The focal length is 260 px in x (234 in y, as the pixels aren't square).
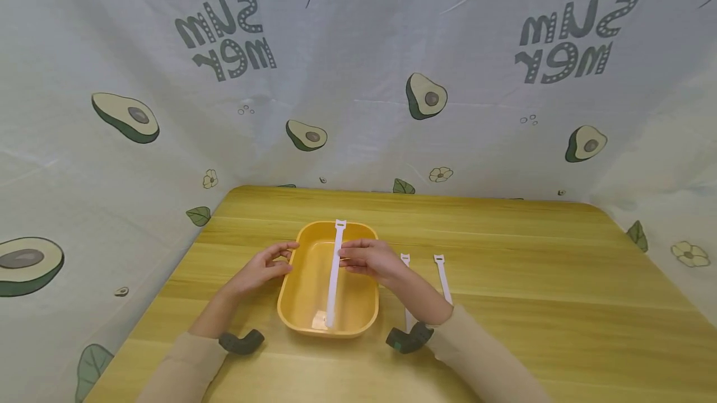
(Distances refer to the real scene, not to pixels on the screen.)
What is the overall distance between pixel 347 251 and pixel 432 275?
20.6cm

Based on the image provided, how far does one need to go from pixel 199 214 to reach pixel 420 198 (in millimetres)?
548

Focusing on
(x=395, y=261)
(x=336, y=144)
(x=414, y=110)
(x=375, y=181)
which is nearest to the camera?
(x=395, y=261)

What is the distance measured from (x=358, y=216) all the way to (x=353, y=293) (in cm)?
21.0

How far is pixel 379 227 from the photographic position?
2.004ft

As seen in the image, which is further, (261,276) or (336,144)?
(336,144)

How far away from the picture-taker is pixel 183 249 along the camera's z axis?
0.571 meters

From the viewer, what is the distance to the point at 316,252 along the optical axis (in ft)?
1.855

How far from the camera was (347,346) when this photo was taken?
42.6cm

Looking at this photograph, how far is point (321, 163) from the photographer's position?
67.8 centimetres

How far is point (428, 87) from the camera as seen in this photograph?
50.6cm

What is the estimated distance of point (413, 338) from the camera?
0.365 metres

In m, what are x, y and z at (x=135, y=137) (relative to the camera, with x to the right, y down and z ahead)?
(-0.348, -0.117, 0.429)

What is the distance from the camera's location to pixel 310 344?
1.416ft

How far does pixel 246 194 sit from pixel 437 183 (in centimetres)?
51.1

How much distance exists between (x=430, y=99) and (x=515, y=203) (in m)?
0.381

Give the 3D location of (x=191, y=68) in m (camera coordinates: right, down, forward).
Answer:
(-0.273, -0.256, 0.454)

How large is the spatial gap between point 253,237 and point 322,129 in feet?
1.047

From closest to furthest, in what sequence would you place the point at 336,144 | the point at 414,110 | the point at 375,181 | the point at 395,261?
the point at 395,261, the point at 414,110, the point at 336,144, the point at 375,181

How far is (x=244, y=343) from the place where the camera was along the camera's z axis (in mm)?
403

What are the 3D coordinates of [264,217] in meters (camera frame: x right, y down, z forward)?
(-0.205, 0.044, 0.643)

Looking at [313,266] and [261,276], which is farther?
[313,266]

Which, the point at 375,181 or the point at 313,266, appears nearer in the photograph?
the point at 313,266
